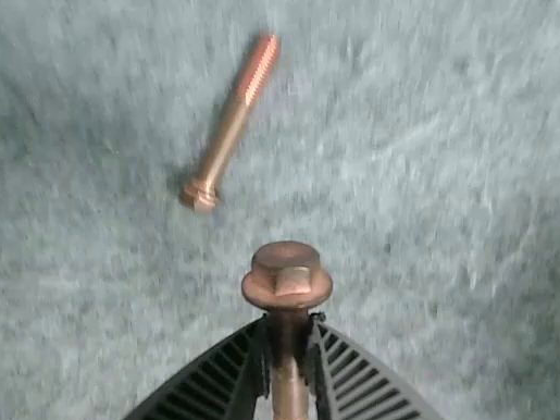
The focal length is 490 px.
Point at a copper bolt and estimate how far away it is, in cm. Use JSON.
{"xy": [200, 190], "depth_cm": 19.8}
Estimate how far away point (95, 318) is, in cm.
21.8
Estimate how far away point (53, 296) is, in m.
0.217
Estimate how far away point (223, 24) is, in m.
0.198
